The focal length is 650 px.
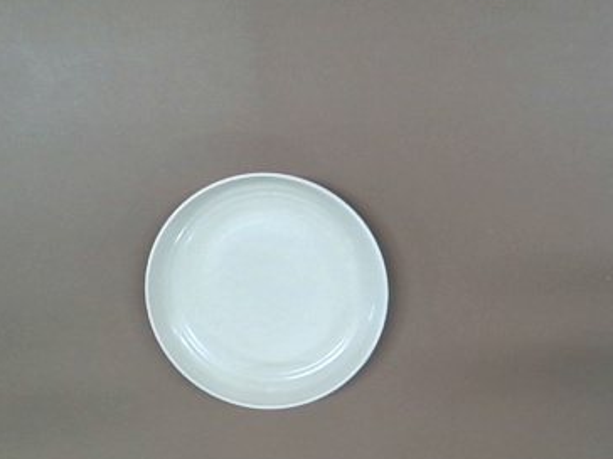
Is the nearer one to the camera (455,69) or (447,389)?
(455,69)

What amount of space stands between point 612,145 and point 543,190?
0.065m

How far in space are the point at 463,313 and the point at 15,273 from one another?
0.387 m

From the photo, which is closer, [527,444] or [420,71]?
[420,71]

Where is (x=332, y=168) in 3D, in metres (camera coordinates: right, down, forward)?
(0.022, -0.049, 0.540)

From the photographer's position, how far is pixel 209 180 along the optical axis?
55.0 centimetres

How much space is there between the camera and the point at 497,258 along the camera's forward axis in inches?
21.21

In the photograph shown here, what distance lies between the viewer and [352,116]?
0.532 meters

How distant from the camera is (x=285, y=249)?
548 mm

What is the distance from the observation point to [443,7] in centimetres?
51.5

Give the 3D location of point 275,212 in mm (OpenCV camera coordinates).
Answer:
(-25, -13, 543)

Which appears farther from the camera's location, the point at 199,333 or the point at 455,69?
the point at 199,333

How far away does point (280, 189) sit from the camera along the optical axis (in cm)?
53.3

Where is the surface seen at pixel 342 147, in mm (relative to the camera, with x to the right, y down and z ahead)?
(30, -67, 537)

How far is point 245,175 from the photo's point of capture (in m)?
0.524

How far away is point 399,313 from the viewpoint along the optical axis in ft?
1.812

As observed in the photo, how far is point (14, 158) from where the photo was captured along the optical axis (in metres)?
0.561

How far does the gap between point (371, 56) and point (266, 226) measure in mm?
160

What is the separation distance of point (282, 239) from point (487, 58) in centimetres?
22.0

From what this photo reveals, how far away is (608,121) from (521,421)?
266 mm

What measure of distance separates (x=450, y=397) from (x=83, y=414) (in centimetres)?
33.0
